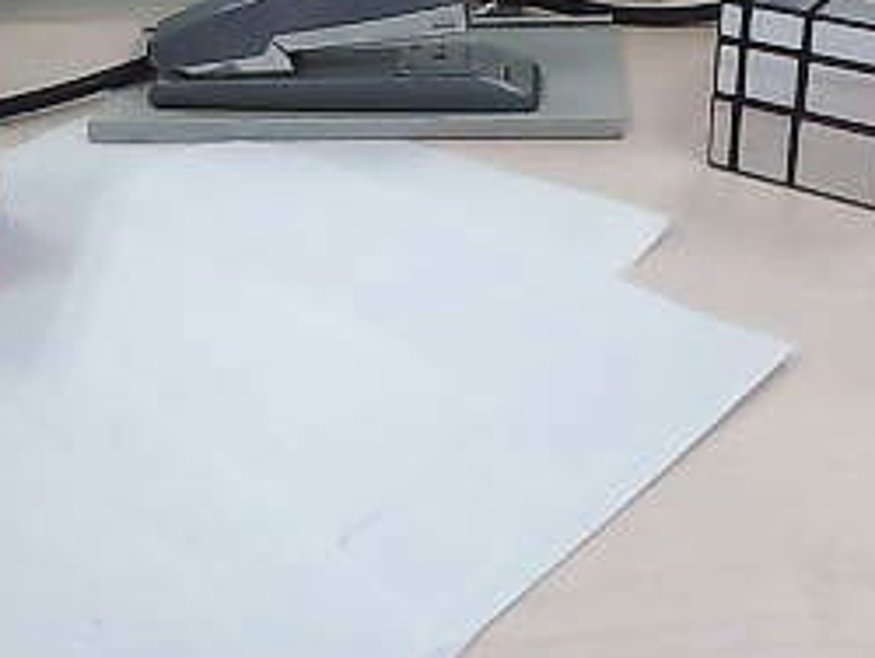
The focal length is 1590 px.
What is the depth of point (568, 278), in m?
0.445
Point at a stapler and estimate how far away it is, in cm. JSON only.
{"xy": [365, 33], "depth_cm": 53.5}
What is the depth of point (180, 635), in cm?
32.8
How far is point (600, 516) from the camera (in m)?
0.355
